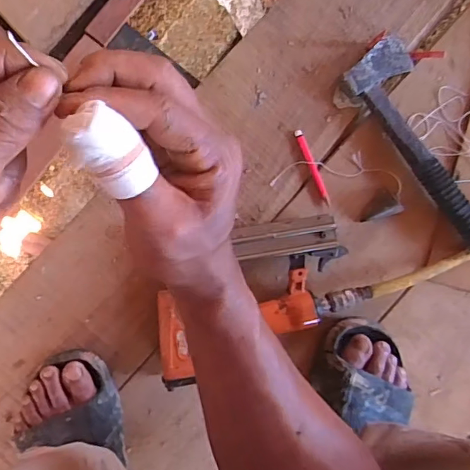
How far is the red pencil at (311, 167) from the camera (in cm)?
60.4
